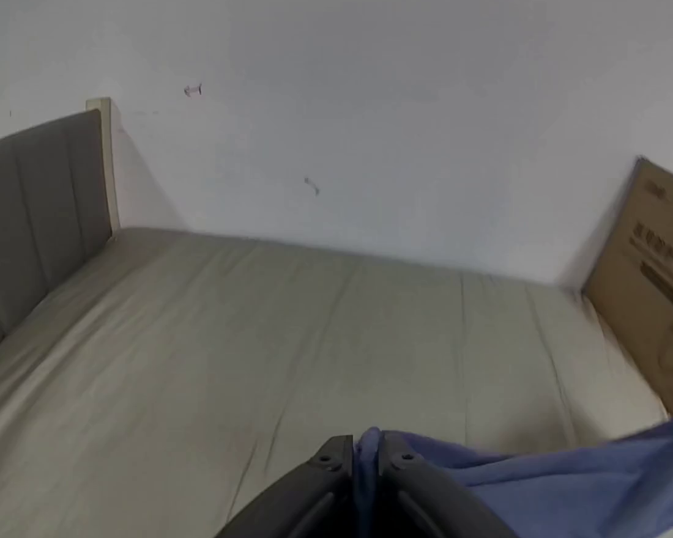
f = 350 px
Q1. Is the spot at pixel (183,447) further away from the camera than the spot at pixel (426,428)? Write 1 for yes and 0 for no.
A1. 0

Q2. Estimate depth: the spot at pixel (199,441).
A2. 410 millimetres.

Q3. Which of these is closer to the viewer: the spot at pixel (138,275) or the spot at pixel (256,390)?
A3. The spot at pixel (256,390).

